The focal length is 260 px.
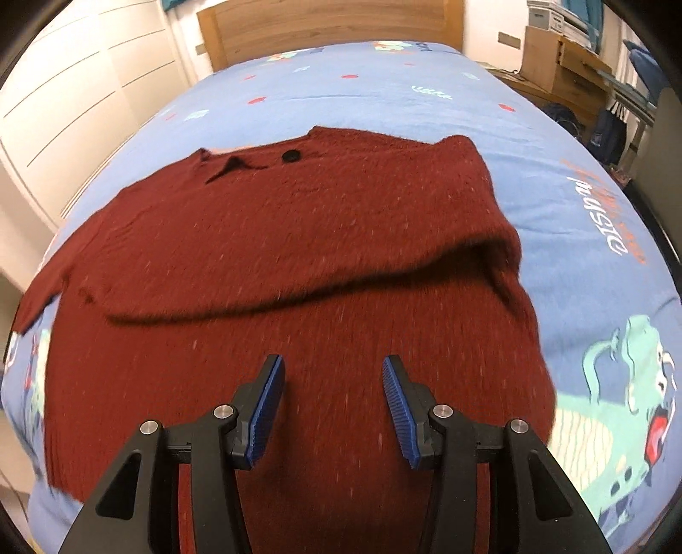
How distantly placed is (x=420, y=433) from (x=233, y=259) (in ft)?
0.538

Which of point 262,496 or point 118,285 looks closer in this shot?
point 262,496

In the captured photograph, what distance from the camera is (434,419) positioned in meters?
0.072

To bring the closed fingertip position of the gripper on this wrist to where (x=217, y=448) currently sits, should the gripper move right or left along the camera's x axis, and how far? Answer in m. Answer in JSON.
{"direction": "left", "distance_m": 0.035}

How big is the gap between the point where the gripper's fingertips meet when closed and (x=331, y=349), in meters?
0.012

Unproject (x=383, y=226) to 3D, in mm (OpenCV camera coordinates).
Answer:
(32, -44, 176)

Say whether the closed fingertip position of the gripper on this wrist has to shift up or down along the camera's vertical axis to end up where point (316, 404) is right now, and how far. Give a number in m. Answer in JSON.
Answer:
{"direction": "down", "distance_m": 0.021}

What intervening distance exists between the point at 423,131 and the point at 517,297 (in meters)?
0.267

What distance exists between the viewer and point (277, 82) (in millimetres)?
530

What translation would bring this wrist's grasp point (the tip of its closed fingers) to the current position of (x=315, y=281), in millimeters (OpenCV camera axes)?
(-14, -42, 30)

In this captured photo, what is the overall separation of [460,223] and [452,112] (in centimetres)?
34.7

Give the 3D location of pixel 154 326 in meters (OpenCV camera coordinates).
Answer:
(-0.138, 0.027, 0.162)

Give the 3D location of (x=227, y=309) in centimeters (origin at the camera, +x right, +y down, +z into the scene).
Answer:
(-7.1, 1.2, 16.0)

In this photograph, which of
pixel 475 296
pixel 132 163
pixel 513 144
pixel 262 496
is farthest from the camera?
pixel 132 163

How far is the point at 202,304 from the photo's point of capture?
0.538ft

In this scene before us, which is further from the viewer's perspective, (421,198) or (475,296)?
(421,198)

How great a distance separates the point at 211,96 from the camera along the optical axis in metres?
0.590

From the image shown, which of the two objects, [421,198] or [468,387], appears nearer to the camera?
[468,387]

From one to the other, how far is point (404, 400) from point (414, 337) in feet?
0.183

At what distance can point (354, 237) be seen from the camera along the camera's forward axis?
0.574 ft

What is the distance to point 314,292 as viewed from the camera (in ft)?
0.525

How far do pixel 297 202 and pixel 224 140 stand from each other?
25.5 cm

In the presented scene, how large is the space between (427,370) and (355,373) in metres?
0.037

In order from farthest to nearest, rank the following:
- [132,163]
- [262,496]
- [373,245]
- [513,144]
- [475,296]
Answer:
[132,163], [513,144], [373,245], [475,296], [262,496]

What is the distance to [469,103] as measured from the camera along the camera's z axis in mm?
375

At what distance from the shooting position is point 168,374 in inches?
5.58

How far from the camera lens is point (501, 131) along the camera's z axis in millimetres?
302
